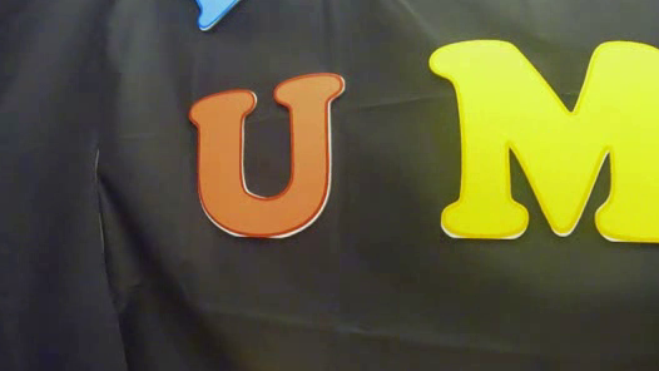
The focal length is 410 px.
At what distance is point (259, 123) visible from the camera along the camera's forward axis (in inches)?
27.74

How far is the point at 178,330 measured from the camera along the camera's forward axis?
77.7 cm

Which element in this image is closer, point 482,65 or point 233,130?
point 482,65

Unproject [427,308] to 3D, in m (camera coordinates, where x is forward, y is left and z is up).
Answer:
(0.559, -0.151, -0.202)

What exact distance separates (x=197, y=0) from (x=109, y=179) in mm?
520

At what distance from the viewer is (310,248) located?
0.648m

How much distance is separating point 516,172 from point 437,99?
164 millimetres

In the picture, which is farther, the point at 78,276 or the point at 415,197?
the point at 78,276

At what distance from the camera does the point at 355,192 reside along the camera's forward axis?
2.036 ft

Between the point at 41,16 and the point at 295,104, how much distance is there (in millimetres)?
752

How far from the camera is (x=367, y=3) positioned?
0.626 meters

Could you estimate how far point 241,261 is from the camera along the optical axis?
70.7 cm

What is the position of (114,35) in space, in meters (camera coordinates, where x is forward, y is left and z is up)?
(0.881, 0.535, 0.475)

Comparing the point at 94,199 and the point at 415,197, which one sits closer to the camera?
the point at 415,197

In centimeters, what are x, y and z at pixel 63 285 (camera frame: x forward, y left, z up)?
(73.9, 60.3, -23.5)

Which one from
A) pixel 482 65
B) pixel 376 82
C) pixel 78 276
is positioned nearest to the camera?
pixel 482 65

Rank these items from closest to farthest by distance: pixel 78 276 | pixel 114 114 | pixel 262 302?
pixel 262 302, pixel 78 276, pixel 114 114

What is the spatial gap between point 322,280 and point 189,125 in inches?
17.37

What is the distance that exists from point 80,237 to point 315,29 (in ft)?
2.340

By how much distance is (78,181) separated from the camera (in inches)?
31.74

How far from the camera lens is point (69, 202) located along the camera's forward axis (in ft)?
2.574

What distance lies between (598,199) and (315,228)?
0.440 m

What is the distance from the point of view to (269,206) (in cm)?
68.6
